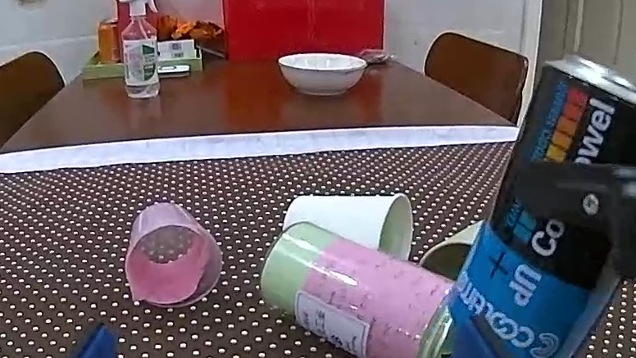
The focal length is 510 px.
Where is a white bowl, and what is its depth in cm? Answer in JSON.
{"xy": [317, 74], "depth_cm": 90.2}
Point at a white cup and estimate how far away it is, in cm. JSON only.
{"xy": [376, 222], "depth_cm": 35.9}
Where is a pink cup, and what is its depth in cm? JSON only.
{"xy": [171, 263], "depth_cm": 37.6}
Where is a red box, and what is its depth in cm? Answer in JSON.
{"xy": [308, 4], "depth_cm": 122.3}
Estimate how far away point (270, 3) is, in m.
1.214
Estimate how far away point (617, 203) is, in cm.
9.7
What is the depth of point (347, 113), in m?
0.831
